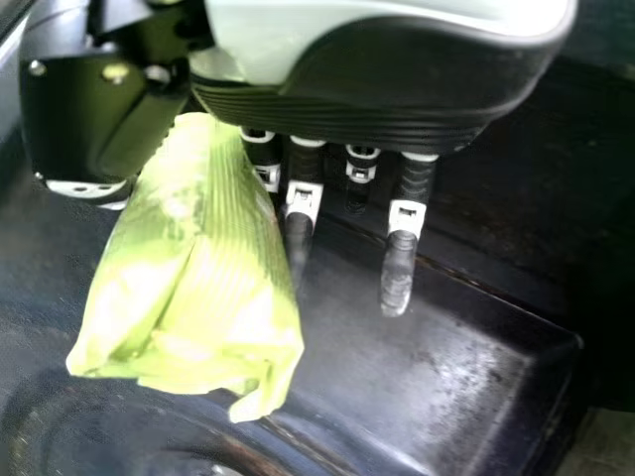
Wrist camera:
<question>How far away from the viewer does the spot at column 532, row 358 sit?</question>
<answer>Around 25 centimetres.</answer>
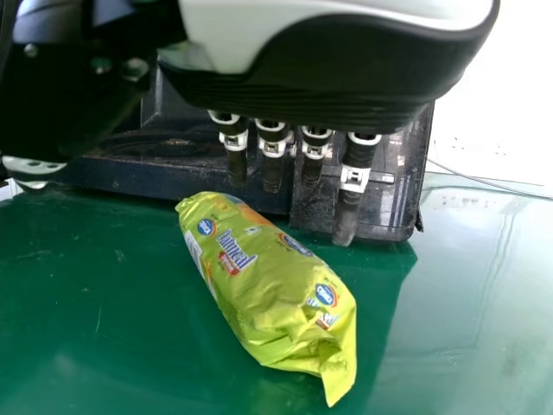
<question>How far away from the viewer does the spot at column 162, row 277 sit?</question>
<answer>Around 19 centimetres.</answer>
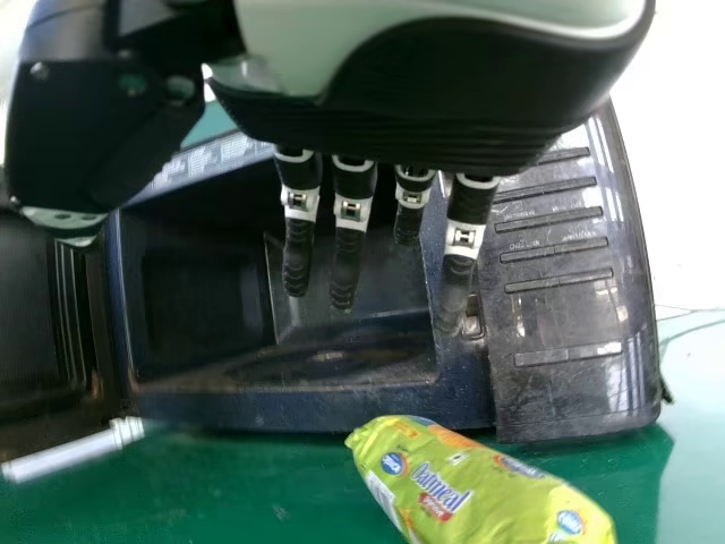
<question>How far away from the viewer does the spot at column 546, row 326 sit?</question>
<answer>Around 21 centimetres.</answer>
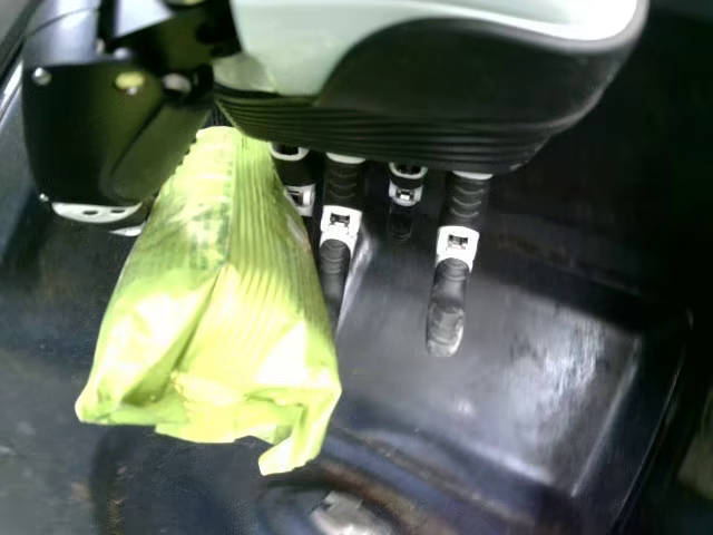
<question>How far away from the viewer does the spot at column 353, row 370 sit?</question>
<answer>Around 34 centimetres.</answer>
